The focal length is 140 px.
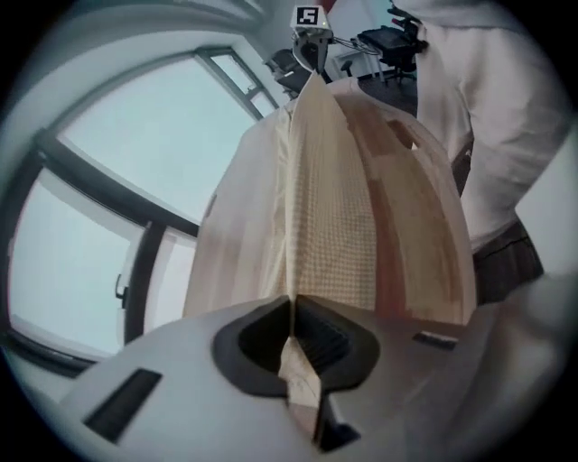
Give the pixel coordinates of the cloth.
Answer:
(330, 180)

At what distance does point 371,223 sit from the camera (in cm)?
17.7

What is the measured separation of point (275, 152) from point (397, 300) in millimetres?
495

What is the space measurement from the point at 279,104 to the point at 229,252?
2.735m

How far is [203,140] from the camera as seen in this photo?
2.865 ft

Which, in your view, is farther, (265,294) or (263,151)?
(263,151)

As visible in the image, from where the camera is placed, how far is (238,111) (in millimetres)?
1221

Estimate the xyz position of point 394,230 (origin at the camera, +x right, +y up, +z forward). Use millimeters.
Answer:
(147, -1, 164)

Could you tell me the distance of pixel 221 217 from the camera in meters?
0.446

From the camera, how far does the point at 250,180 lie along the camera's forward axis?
17.09 inches

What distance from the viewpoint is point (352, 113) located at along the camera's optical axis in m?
0.311

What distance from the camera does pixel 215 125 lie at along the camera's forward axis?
0.963 meters

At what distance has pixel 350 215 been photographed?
181mm

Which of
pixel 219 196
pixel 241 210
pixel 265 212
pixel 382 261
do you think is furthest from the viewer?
pixel 219 196

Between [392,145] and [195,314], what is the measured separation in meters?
0.670

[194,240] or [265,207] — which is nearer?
[265,207]

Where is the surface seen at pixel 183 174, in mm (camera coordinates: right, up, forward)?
(-716, 374, 746)

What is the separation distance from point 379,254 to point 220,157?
1.280 m
